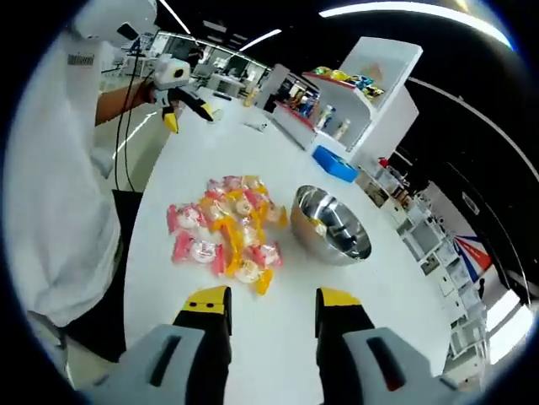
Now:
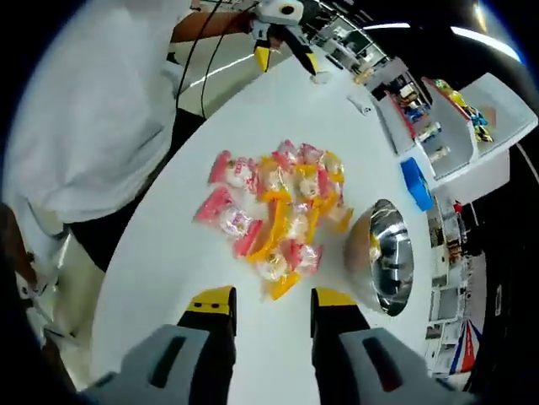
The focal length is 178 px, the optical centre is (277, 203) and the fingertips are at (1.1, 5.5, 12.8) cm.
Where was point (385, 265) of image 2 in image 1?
[334, 232]
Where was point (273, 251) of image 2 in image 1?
[241, 259]
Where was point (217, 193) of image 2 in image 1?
[180, 237]
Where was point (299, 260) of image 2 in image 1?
[264, 257]
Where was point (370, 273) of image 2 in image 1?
[325, 242]
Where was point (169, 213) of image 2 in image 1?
[153, 267]
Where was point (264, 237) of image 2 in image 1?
[229, 253]
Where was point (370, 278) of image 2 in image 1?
[328, 243]
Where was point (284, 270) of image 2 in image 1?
[257, 269]
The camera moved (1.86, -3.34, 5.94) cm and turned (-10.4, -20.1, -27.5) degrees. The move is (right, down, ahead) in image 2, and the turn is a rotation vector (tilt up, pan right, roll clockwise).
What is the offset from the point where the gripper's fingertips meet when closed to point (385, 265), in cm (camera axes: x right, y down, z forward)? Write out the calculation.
Same point in image 1: (334, 232)
Lens distortion: too large to triangulate
Depth by eye: about 28.2 cm
Right of the camera: about 20.6 cm
Down from the camera: about 11.9 cm
From the fingertips = (right, down, depth) - fingertips = (20.6, 11.9, 28.2) - (1.1, 5.5, 12.8) = (19.5, 6.4, 15.4) cm
Would closing now pinch that exact spot? no
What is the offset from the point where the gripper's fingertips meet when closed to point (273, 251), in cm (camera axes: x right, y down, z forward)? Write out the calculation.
Same point in image 1: (241, 259)
Lens distortion: small
Without the rotation = (241, 259) rotated by (10.4, 20.1, 27.5) degrees = (289, 218)
Disparity in y = 218 - 251 = -33 px
Pixels from centre = 218 - 203 = 15 px
Depth = (focal length * move down - pixels from centre * move ahead) / disparity = (178 * (-3.34) - 15 * 5.94) / (-33) = (-594.52 - 89.1) / (-33) = -683.62 / (-33) = 20.7 cm
Right of the camera: about -0.6 cm
Down from the camera: about 5.7 cm
From the fingertips = (right, down, depth) - fingertips = (-0.6, 5.7, 20.7) - (1.1, 5.5, 12.8) = (-1.7, 0.2, 7.9) cm
Would closing now pinch that exact spot? no
